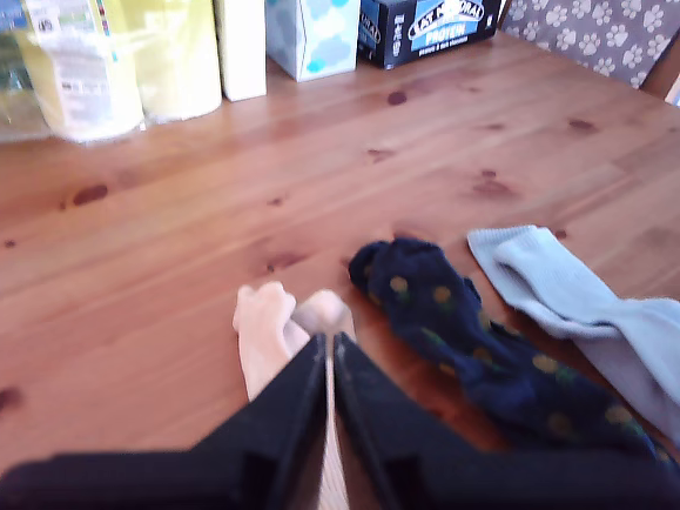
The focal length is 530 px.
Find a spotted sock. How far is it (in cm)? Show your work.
Position in the image: (457, 335)
Edge pixels: (362, 248), (591, 444)
Size in the image = √((591 - 362)² + (444 - 248)²) = 301 px
True size ≈ 21.3 cm
Depth = focal length × true size / size in the image = 530 × 21.3 / 301 = 37.5 cm
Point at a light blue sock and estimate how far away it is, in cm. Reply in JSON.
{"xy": [574, 300], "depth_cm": 43.0}
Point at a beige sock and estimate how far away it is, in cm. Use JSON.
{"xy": [270, 322], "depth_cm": 36.6}
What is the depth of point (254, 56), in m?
0.686
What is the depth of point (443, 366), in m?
0.359
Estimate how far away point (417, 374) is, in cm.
39.0
